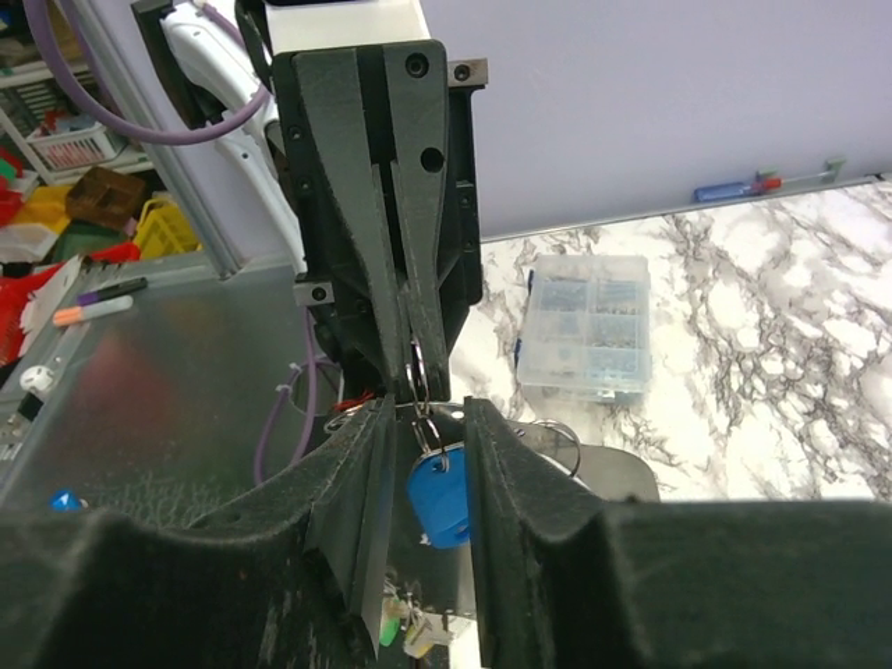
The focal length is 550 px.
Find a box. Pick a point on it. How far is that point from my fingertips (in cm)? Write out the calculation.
Where the fingertips would meet: pixel (428, 410), depth ≈ 14.9 cm
Box: pixel (583, 351), depth ≈ 59.2 cm
Forward = object depth − fingertip depth = 59.2 − 14.9 = 44.3 cm
Right of the fingertips ≈ 15.0 cm
Down from the fingertips ≈ -0.5 cm
Total distance = √(forward² + right² + down²) = √(44.3² + 15.0² + (-0.5)²) = 46.8 cm
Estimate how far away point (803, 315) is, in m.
0.62
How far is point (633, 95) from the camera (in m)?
0.72
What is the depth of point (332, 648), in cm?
8.0
